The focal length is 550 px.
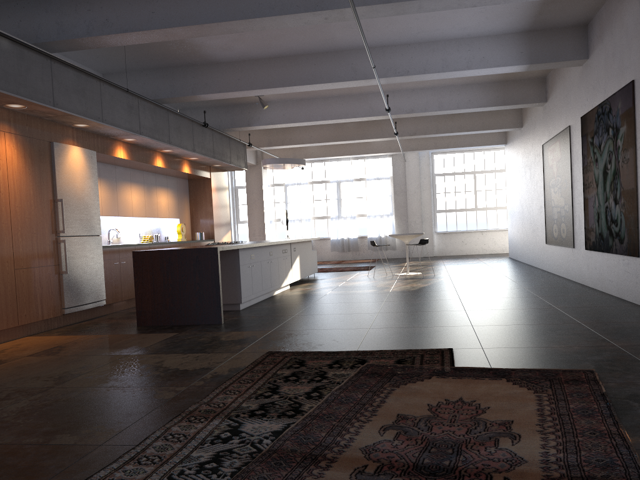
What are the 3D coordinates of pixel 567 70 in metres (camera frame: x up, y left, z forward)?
(3.12, -3.85, 9.50)

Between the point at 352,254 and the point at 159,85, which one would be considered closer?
the point at 159,85

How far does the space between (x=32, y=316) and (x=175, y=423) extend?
15.1 feet

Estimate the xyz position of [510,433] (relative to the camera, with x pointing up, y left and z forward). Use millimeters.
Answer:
(-903, -831, 2755)

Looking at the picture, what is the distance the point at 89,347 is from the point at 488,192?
16510 mm

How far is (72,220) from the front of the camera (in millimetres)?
7513

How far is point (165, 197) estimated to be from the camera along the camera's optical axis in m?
11.5

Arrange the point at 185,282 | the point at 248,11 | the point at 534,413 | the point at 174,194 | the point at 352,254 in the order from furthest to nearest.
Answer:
the point at 352,254 → the point at 174,194 → the point at 185,282 → the point at 248,11 → the point at 534,413

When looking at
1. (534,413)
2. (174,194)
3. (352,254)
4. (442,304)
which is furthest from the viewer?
(352,254)

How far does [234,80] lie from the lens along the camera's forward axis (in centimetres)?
913

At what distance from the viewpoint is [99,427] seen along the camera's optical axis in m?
3.24

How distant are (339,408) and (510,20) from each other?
673 centimetres

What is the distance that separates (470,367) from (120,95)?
655 cm

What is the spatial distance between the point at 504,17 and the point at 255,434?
23.1ft

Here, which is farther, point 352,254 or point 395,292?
point 352,254

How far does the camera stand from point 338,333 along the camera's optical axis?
19.2ft

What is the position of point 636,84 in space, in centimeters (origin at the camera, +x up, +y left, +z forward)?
(197, -344, 650)

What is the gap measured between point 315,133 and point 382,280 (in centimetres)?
514

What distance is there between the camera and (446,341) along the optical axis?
5.17 metres

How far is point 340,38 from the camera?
8301 mm

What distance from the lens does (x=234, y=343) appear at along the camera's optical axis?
560 centimetres

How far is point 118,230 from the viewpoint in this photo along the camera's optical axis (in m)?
10.1

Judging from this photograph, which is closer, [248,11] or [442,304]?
[248,11]
